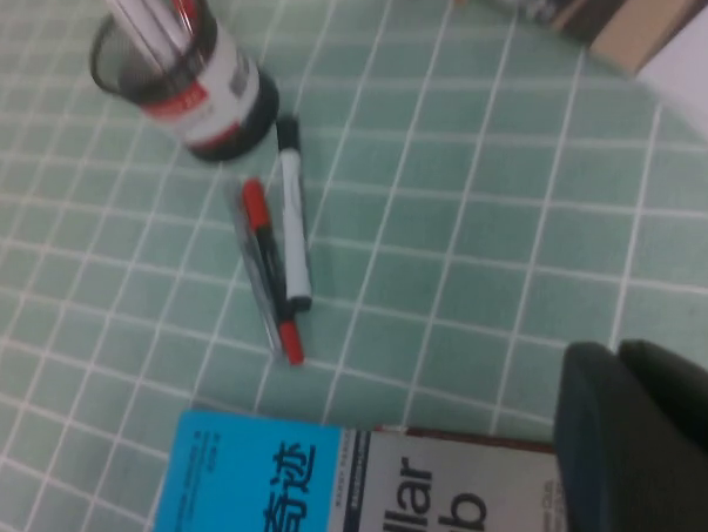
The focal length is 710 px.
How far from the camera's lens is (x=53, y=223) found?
0.60 metres

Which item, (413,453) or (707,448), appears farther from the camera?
(413,453)

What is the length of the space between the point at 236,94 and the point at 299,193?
0.08 metres

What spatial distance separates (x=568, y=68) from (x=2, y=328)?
1.535 ft

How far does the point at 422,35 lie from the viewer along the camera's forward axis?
20.39 inches

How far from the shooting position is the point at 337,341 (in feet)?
1.44

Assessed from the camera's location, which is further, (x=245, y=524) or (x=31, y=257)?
(x=31, y=257)

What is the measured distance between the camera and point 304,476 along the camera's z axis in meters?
0.37

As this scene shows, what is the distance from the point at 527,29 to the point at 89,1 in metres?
0.47

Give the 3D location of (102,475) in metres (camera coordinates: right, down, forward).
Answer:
(-0.166, 0.138, 0.468)

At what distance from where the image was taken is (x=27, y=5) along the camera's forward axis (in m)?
0.78

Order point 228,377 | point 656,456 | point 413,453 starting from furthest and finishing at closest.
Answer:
1. point 228,377
2. point 413,453
3. point 656,456

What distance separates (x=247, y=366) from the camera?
456 mm

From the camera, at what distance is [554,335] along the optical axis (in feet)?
1.26

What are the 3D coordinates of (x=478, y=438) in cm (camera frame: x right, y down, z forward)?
(6.4, 8.9, 36.9)

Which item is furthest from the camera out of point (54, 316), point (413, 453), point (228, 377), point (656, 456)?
point (54, 316)

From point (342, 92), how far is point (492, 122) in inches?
4.80

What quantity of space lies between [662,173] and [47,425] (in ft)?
1.43

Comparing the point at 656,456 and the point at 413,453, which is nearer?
the point at 656,456

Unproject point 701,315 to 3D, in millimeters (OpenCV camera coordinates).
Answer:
(172, 24, 358)

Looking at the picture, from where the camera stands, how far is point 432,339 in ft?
1.35

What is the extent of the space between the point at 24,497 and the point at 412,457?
0.970 feet

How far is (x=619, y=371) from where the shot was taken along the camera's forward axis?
0.10 meters
